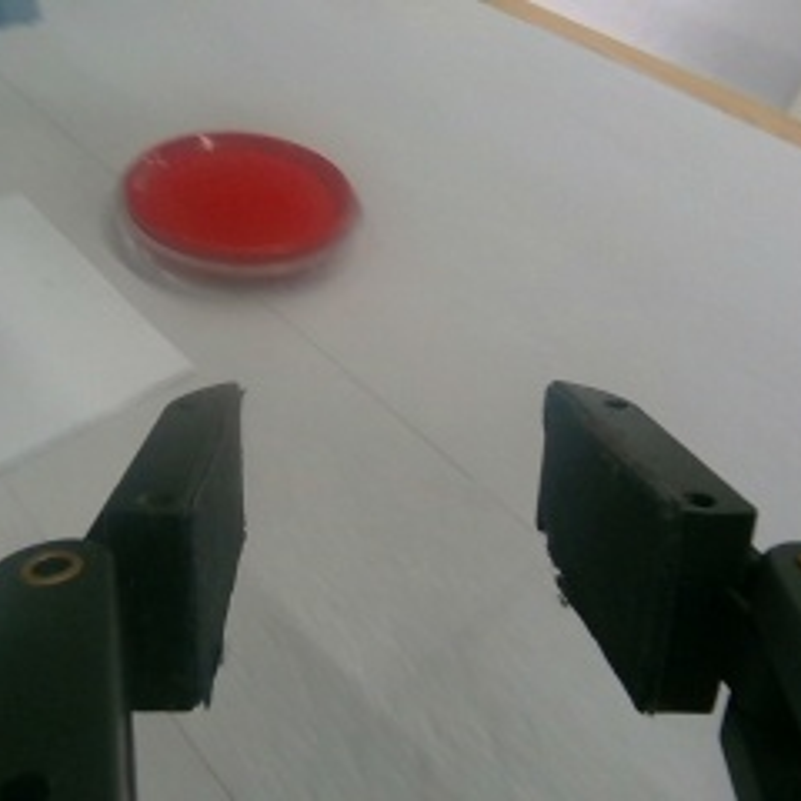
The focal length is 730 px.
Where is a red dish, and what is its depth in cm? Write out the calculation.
Location: (238, 201)
Endpoints: (128, 205), (355, 205)
Apparent size = 355 - 128 = 227 px
Actual size: about 7.2 cm
Distance from the camera = focal length * actual size / apparent size = 730 * 7.2 / 227 = 23.2 cm
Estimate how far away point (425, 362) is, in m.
0.214
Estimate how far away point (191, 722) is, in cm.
13.7
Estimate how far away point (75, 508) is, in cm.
16.5
